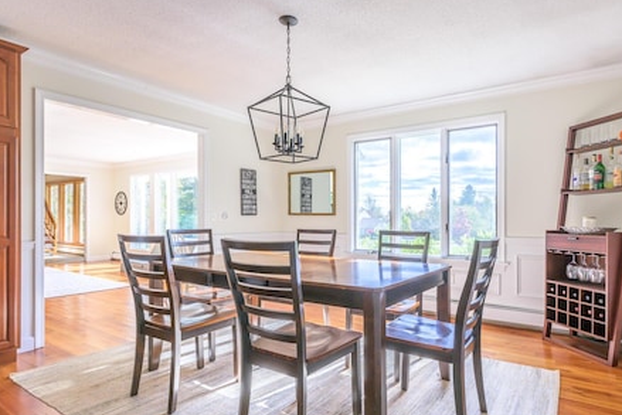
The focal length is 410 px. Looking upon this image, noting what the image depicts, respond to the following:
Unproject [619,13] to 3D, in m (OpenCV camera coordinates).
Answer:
(1.98, -1.24, 2.57)

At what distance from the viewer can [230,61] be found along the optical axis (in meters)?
3.55

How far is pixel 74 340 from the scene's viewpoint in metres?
3.60

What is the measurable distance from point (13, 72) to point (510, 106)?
4.17 metres

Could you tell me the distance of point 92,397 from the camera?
2.41 meters

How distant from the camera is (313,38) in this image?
3055 mm

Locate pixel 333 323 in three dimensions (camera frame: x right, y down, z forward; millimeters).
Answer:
(232, 1151, 3926)

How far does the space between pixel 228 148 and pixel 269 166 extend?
2.33 feet

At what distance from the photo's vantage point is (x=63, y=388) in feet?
8.37

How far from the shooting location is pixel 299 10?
2658 millimetres

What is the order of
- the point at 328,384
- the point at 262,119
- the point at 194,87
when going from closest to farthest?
1. the point at 328,384
2. the point at 194,87
3. the point at 262,119

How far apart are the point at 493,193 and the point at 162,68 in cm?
336

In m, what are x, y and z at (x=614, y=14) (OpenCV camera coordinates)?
(1.96, -1.24, 2.59)

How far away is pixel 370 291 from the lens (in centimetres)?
174

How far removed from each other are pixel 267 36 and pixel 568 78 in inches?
106

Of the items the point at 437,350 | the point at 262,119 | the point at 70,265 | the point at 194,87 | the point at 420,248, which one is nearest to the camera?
the point at 437,350

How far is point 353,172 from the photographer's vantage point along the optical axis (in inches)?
201

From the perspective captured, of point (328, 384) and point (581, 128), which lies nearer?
point (328, 384)

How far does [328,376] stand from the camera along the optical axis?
2.64 meters

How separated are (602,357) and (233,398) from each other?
2.66 metres

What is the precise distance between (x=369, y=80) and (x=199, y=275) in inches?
97.5

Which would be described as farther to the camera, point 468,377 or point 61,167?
point 61,167

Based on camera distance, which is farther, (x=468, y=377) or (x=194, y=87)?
(x=194, y=87)
